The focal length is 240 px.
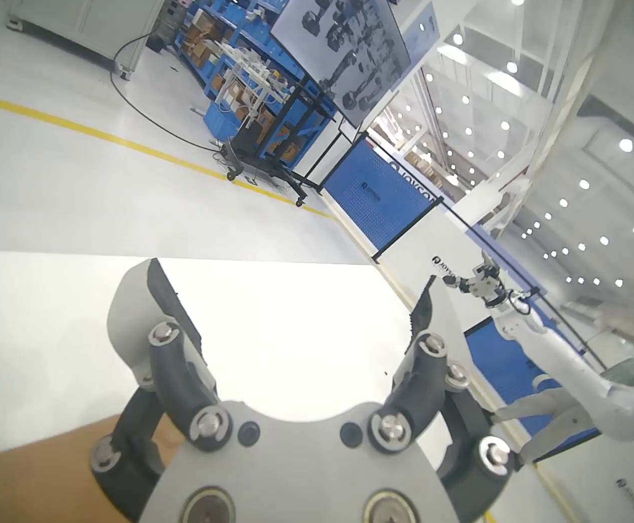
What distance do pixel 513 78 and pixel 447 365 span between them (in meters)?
5.91

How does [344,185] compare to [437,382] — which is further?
[344,185]

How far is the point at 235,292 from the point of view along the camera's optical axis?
1.091 ft

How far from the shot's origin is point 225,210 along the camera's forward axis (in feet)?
5.56

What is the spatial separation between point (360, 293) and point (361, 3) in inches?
87.12

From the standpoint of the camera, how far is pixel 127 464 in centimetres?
5.7

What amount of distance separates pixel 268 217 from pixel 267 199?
0.35 metres

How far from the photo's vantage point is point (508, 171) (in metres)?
4.58

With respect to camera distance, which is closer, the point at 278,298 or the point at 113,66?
the point at 278,298

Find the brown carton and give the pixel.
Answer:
[40,462]

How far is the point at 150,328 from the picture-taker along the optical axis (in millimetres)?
78

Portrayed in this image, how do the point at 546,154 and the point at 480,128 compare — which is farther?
the point at 480,128

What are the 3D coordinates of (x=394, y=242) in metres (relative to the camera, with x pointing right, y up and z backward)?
(1.087, 0.267, -3.439)

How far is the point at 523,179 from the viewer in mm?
4683

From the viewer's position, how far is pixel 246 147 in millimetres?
2316

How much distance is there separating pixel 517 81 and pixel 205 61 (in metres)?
5.25

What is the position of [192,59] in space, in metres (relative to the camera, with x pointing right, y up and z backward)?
(-2.204, 3.606, -3.979)

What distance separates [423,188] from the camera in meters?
3.25
